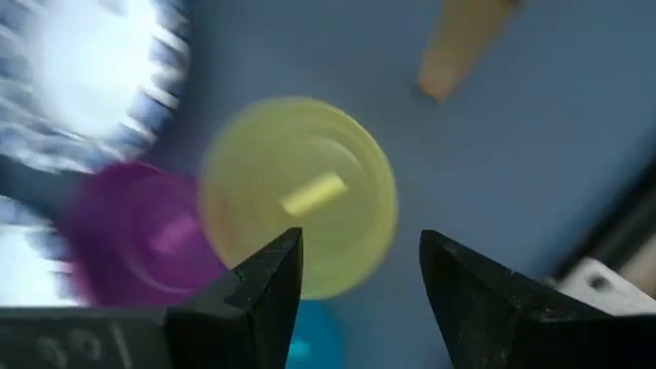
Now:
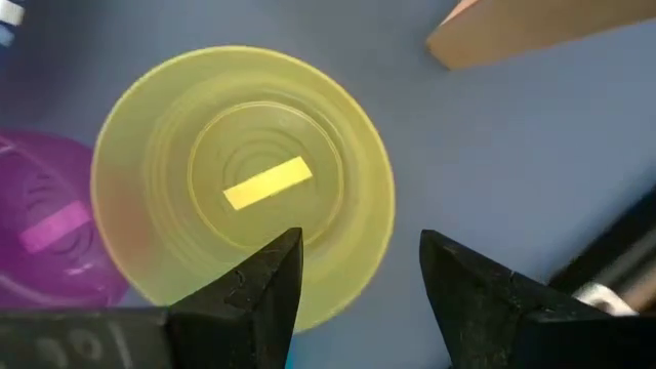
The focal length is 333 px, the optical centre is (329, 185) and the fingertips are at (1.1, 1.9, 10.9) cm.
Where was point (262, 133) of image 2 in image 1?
[309, 158]
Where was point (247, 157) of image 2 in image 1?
[298, 176]
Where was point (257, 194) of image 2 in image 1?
[306, 204]
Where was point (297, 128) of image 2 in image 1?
[333, 154]
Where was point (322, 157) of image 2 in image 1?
[352, 175]
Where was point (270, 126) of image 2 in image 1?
[314, 153]
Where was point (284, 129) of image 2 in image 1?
[324, 155]
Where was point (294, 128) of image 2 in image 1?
[331, 154]
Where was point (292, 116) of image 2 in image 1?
[329, 144]
